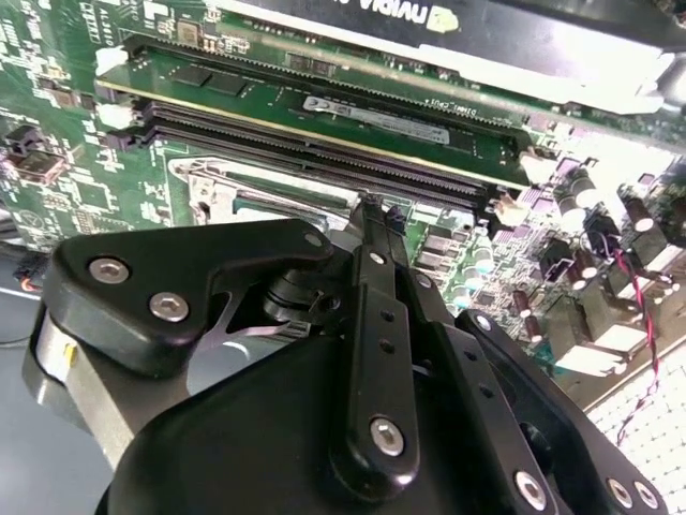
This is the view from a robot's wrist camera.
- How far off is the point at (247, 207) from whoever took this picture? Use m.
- That's 0.184 m.
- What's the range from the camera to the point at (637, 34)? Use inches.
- Roughly 2.6 in.
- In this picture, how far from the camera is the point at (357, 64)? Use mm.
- That's 140 mm.
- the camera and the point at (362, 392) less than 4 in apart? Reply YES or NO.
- YES
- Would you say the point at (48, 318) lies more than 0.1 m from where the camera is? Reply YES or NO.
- NO
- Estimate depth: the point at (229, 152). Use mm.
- The point at (229, 152) sits about 168 mm away.
